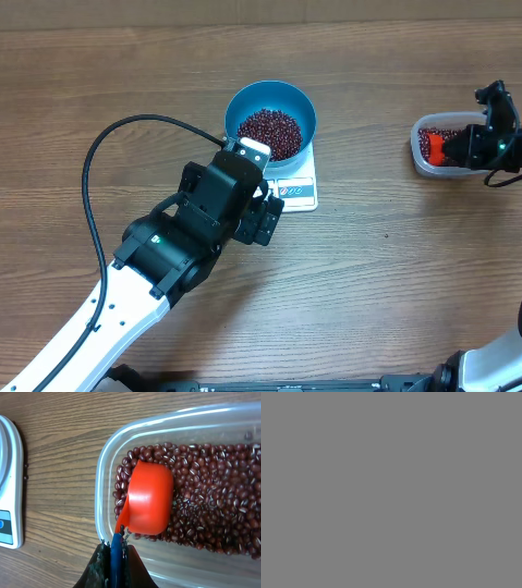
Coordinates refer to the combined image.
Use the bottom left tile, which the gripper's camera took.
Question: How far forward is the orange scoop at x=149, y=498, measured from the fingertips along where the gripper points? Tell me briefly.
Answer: Looks like 2.0 inches.

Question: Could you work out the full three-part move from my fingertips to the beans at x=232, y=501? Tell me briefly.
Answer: Should be 3.5 inches to the right, 0.1 inches up and 2.2 inches forward.

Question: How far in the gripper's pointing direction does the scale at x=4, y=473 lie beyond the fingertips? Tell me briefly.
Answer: About 7.0 inches, forward only.

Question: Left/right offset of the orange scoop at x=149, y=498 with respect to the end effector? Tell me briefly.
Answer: Around 0.9 inches to the right.

